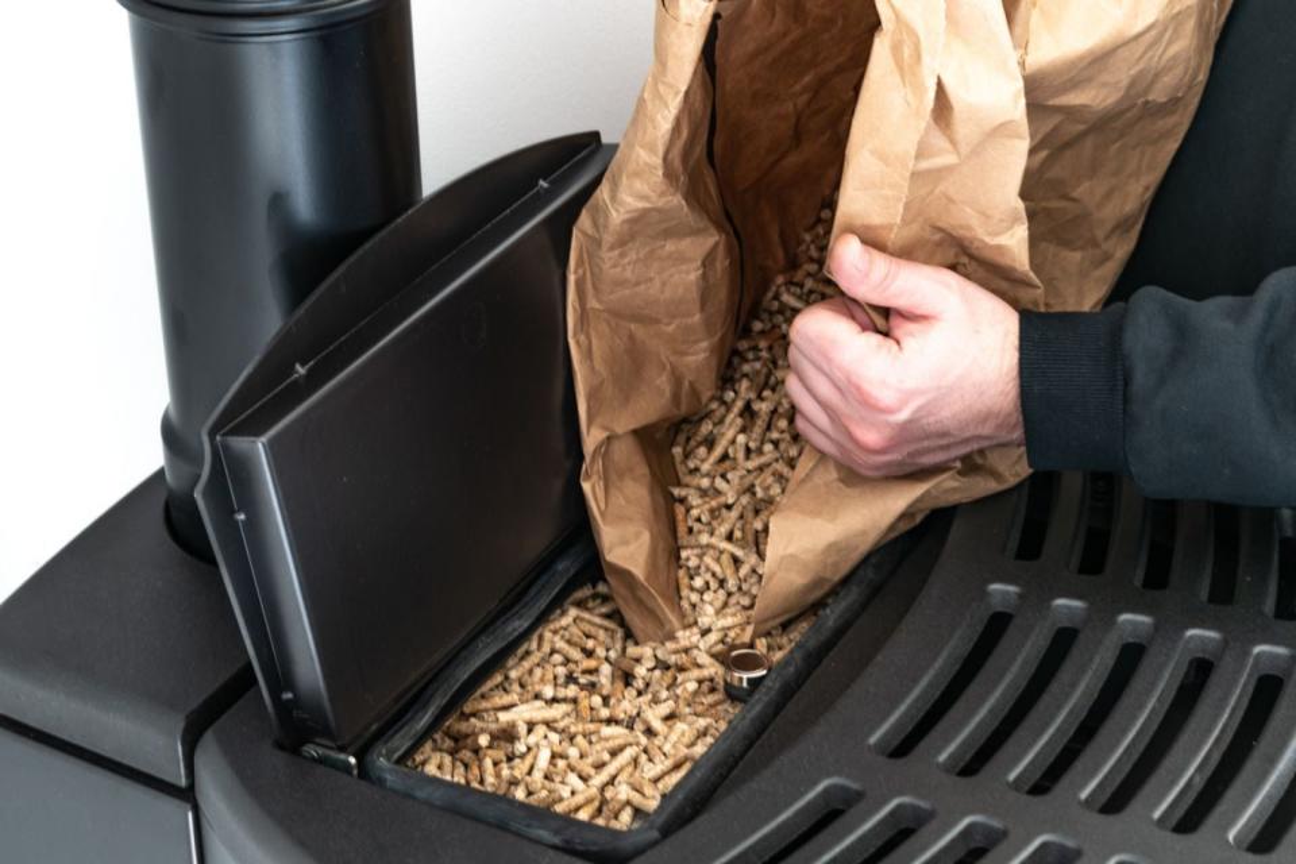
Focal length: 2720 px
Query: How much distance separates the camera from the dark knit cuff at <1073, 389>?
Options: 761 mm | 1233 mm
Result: 1233 mm
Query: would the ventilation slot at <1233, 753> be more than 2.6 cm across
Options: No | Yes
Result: No
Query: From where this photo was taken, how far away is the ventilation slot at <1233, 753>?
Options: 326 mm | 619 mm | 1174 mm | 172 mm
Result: 1174 mm
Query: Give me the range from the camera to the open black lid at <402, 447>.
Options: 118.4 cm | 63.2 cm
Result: 118.4 cm
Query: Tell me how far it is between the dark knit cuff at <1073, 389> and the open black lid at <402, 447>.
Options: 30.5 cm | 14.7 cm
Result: 30.5 cm
